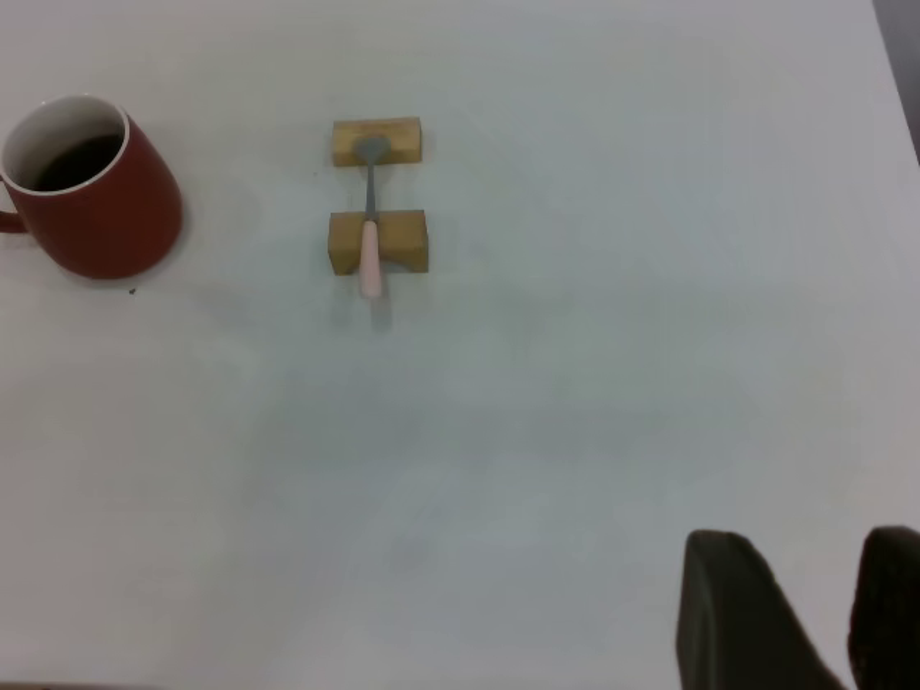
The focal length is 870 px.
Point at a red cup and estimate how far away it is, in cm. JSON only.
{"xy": [107, 226], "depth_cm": 50.9}
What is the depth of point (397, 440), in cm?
50.3
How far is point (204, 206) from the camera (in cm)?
58.5
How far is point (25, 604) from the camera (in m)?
0.47
